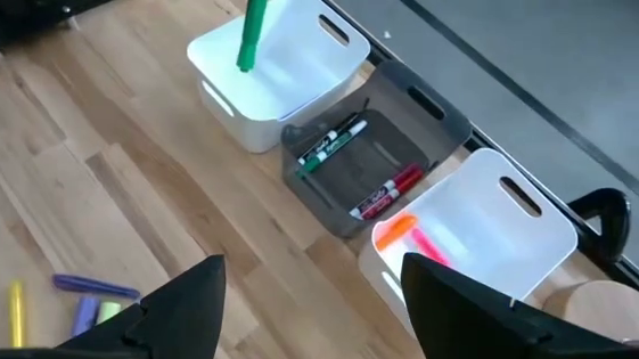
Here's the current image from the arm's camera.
Find the gripper displacement, left-right and up-down in the camera view, that aligns it with the purple highlighter at (88, 307).
left: 20.4 centimeters; down: 16.7 centimeters
What move do the gripper fingers need, in their own frame, to reach the yellow marker at (17, 286)?
left: 27.9 centimeters; down: 15.1 centimeters; forward: 22.0 centimeters
Left or right of the claw is the green marker at (324, 153)?
right
